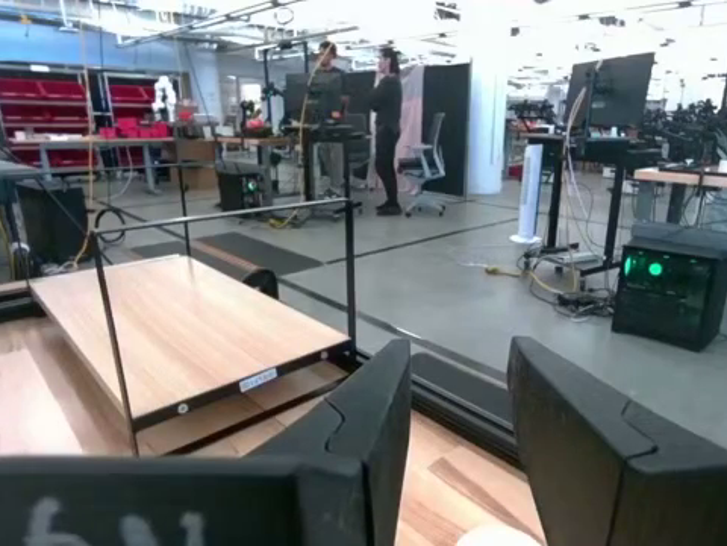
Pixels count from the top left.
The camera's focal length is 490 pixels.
Give the depth of pixel (700, 172) relative to the camera. Roughly is fine.
Answer:
211 cm.
Give the depth of pixel (435, 78) relative to the camera. Roughly is fine.
Answer:
518 cm.
Give the depth of pixel (285, 185) relative to the camera. Roughly is fine.
Answer:
485 cm.
Give the depth of pixel (689, 128) relative to the camera. Roughly is fine.
Answer:
242 cm.
Give the depth of pixel (155, 278) relative to the camera. Roughly is fine.
Answer:
66 cm.
Give the depth of pixel (158, 311) relative to the camera. Roughly is fine.
Answer:
55 cm.
